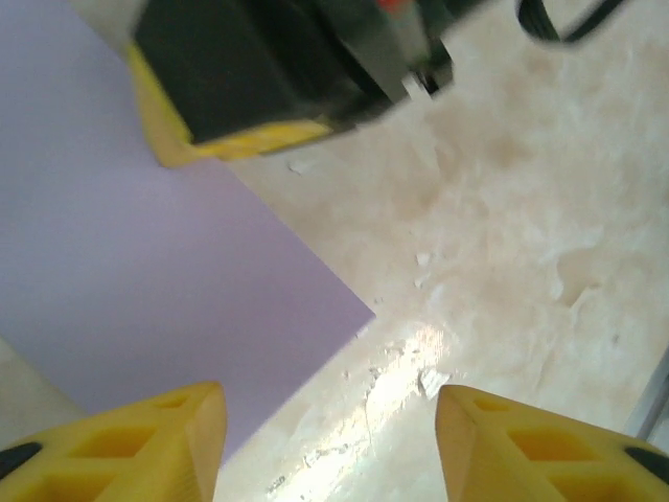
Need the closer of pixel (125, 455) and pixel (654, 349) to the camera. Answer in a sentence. The nearer one is pixel (125, 455).
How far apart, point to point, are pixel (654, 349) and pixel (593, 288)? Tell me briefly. About 5.4 cm.
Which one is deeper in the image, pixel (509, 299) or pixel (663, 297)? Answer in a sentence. The more distant is pixel (663, 297).
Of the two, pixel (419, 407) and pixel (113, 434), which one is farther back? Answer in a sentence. Pixel (419, 407) is more distant.
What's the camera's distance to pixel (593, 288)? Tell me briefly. About 23.0 cm from the camera.
